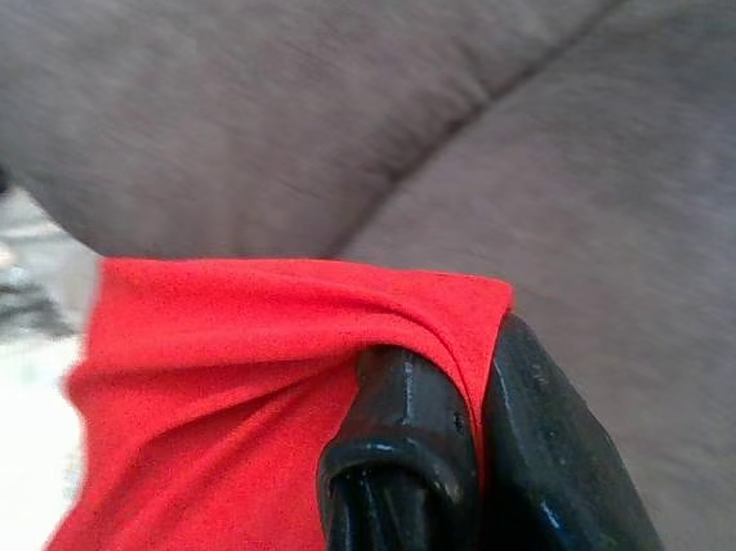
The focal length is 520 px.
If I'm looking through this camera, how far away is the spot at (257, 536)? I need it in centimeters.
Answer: From the lens, the spot at (257, 536) is about 10.7 cm away.
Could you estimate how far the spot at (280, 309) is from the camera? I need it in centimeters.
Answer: Measured from the camera, the spot at (280, 309) is 9.8 cm away.
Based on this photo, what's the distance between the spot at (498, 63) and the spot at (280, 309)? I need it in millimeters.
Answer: Measured point to point, the spot at (498, 63) and the spot at (280, 309) are 309 mm apart.
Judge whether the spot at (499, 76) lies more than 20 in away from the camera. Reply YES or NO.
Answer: NO.
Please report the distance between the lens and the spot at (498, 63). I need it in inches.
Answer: The camera sees the spot at (498, 63) at a depth of 13.7 in.
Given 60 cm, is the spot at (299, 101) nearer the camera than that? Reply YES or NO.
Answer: YES.
